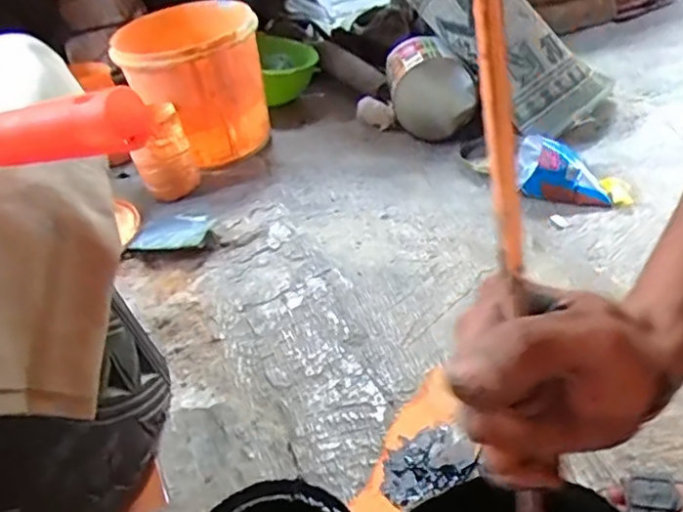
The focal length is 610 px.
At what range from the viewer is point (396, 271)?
2.516 ft

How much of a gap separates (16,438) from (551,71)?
3.145ft

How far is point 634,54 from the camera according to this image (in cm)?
134.5

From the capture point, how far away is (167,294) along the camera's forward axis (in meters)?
0.79

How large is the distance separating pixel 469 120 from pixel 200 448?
752 mm

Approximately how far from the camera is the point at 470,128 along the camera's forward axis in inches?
42.75

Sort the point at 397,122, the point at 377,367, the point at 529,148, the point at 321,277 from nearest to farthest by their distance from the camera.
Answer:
1. the point at 377,367
2. the point at 321,277
3. the point at 529,148
4. the point at 397,122

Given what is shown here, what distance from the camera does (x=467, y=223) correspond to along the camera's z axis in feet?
2.84

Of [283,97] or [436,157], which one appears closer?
[436,157]

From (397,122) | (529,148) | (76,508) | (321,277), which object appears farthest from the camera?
(397,122)

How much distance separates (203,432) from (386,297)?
0.26 metres

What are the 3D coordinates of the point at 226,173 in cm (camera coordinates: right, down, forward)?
(-18.2, -13.0, 96.8)

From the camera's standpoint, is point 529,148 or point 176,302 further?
point 529,148

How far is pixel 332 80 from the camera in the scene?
1266 millimetres

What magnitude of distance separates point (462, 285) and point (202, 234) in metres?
0.35

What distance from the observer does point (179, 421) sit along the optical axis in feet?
2.02

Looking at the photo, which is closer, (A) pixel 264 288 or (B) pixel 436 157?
(A) pixel 264 288

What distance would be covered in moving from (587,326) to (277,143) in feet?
2.86

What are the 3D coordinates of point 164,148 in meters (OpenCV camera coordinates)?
(-0.248, -0.151, 0.861)

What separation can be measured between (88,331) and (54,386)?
0.04 m

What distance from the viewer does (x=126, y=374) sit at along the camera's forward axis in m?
0.57

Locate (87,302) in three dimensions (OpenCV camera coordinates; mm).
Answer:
(-164, 30, 396)

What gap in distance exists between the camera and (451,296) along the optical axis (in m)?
0.72
